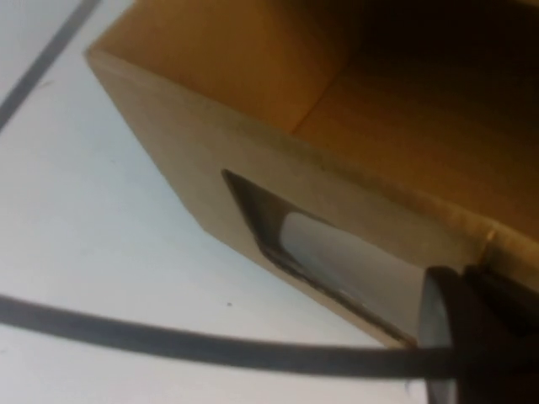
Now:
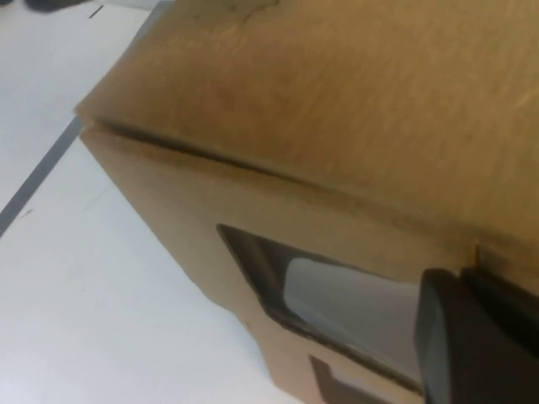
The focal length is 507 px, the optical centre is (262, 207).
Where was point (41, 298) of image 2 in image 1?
[75, 170]
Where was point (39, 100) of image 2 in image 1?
out of view
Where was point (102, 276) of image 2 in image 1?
[136, 154]
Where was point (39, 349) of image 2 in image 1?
[76, 216]
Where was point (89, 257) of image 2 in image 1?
[122, 136]
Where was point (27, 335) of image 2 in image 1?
[63, 202]
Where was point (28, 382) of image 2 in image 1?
[66, 244]
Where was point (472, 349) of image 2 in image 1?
on the gripper
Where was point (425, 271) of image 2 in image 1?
on the gripper
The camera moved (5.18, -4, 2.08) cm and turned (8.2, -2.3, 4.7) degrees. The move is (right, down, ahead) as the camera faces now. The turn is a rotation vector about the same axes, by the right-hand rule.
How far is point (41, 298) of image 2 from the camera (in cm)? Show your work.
In image 1: (75, 170)
Lens distortion: small
Corrected for the turn = (75, 170) rotated by (-8.2, 2.3, -4.7) degrees = (98, 257)
Shift in x = 98 - 41 = 57 px
Pixels from centre = 98 - 262 = -164 px
Depth = (focal length * move right - pixels from centre * move ahead) / shift = (507 * 5.18 - (-164) * 2.08) / 57 = (2626.26 - (-341.12)) / 57 = 2967.38 / 57 = 52.1 cm
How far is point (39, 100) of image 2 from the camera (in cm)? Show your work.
In image 1: out of view, so can't triangulate
Depth: about 76.0 cm
